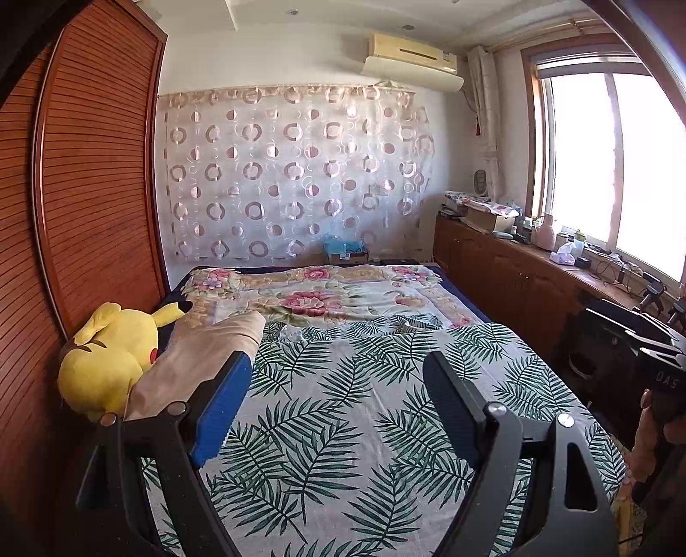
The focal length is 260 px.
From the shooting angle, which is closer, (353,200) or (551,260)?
(551,260)

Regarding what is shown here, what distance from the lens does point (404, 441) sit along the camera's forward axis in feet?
0.918

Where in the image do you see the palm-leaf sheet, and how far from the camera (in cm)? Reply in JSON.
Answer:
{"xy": [343, 407], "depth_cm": 33.3}

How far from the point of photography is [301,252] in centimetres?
216.8

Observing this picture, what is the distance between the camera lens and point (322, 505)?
0.201m

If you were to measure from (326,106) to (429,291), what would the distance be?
1588 millimetres

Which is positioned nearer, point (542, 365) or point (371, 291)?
point (542, 365)

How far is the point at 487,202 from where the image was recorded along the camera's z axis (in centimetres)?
182.1

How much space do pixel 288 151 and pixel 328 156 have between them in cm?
31.4

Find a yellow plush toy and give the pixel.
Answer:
[107, 351]

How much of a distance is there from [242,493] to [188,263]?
2.184 m

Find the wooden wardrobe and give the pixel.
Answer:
(86, 193)

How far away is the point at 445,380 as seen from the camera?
9.6cm

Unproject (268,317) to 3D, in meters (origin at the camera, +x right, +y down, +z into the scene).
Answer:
(-0.273, 0.119, 1.049)

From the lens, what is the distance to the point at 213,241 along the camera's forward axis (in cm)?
198.8

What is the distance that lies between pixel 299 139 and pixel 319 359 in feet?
6.180

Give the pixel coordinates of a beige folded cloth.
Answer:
(202, 360)

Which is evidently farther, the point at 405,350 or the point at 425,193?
the point at 425,193

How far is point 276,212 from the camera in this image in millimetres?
2003

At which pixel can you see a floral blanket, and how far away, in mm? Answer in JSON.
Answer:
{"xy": [326, 295], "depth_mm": 1254}

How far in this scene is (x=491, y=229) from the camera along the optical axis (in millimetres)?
1615

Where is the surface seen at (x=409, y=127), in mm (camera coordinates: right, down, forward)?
(621, -1353, 1871)
